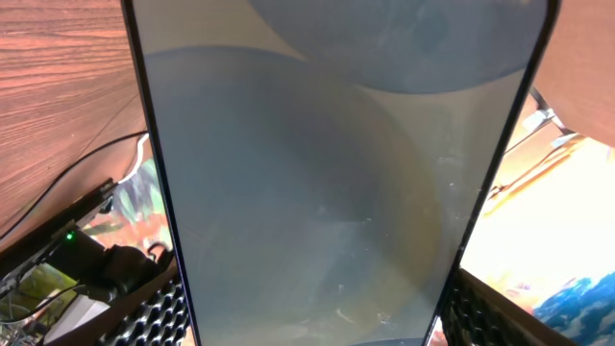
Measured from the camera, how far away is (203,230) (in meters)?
0.078

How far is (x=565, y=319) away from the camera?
47.22 inches

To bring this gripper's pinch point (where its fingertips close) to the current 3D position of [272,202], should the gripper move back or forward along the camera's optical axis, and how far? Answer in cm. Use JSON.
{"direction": "back", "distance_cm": 2.0}

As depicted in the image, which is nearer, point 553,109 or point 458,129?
point 458,129

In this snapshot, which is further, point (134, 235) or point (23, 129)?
point (134, 235)

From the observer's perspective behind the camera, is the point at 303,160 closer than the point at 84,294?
Yes

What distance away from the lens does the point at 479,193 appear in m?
0.074

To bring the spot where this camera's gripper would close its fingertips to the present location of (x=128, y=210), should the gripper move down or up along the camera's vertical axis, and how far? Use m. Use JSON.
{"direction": "down", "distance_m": 0.102}

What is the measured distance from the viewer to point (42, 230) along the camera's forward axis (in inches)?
17.74

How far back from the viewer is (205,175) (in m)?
0.071

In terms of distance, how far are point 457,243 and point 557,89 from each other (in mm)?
839

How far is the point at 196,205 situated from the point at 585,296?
5.132ft

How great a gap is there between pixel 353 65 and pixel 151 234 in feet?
4.329

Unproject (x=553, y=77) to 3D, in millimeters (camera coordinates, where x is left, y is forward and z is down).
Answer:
(-532, 669, -208)

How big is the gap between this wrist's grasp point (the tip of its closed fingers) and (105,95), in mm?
334

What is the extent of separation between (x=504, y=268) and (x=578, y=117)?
0.636 metres

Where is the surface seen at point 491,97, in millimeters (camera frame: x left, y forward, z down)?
(-38, 64, -16)

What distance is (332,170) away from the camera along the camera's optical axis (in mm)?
72

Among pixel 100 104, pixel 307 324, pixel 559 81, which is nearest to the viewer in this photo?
pixel 307 324

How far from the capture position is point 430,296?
0.089 m

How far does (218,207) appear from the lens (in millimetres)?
75

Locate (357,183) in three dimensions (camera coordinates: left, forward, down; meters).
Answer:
(-0.012, 0.073, 0.002)

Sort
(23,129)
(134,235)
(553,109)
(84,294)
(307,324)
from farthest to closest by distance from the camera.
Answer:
(134,235)
(553,109)
(84,294)
(23,129)
(307,324)

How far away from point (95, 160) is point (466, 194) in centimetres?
51.5

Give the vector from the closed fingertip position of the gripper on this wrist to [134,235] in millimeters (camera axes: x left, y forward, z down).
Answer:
(683, 1122, 211)

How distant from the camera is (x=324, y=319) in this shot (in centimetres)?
9.4

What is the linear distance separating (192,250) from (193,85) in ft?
0.139
